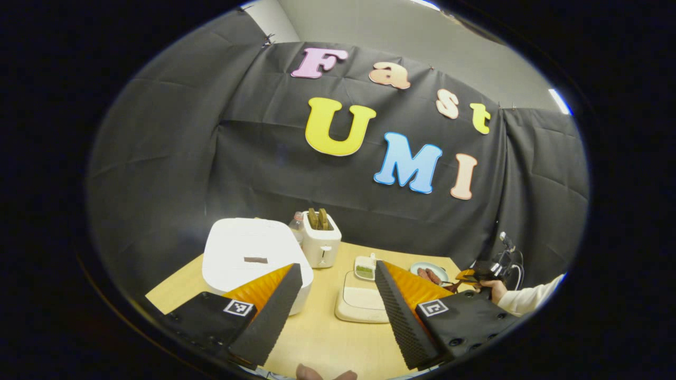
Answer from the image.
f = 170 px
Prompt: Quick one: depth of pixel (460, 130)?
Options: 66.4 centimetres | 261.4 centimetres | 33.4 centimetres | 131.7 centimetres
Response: 66.4 centimetres

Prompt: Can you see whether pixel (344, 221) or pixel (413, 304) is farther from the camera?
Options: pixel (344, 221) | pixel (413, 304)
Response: pixel (344, 221)

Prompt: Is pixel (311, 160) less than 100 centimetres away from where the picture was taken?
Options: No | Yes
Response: Yes

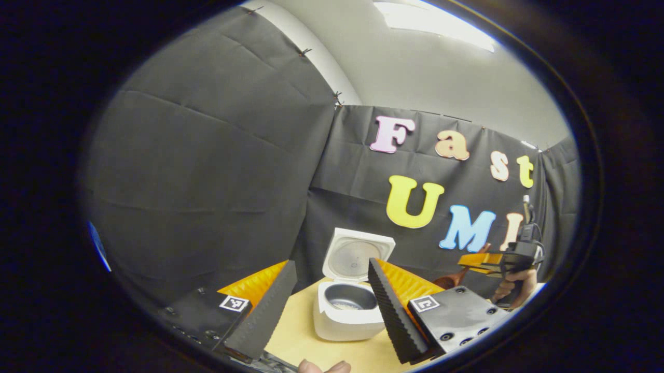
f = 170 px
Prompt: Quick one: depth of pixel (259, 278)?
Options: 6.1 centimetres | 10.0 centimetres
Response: 10.0 centimetres

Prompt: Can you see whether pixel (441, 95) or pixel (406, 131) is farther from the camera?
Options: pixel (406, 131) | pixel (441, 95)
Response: pixel (441, 95)

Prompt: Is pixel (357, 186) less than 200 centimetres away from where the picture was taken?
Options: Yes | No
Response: Yes

